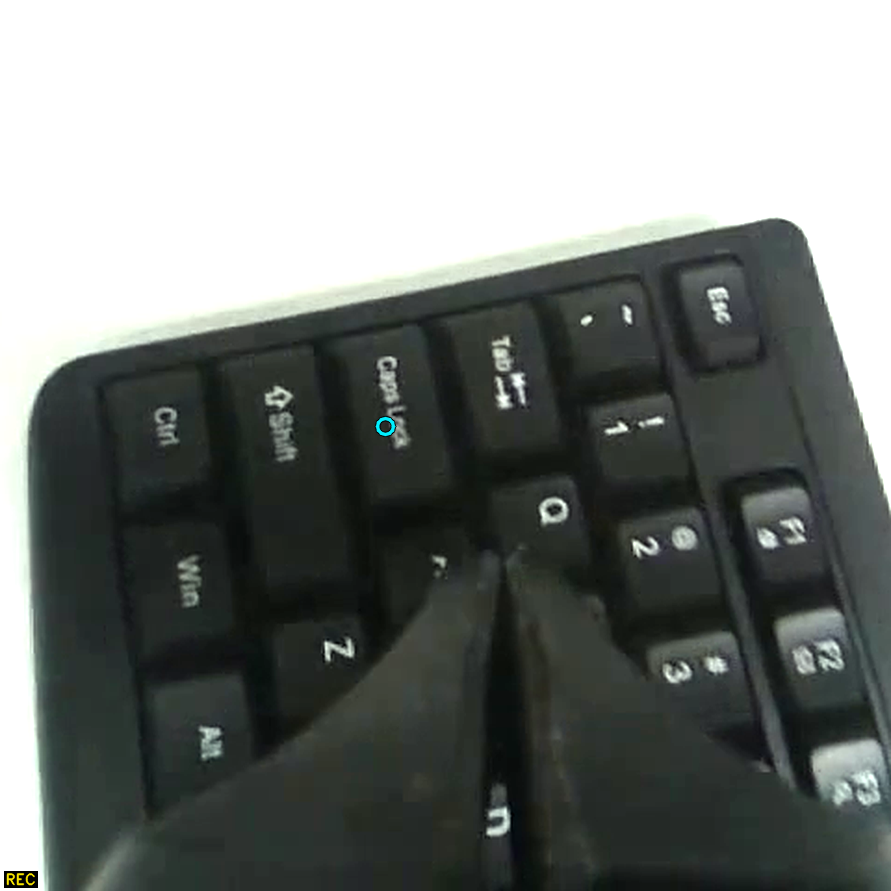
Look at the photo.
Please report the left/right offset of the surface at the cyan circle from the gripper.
Left: 0.019 metres.
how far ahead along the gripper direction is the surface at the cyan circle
0.041 metres.
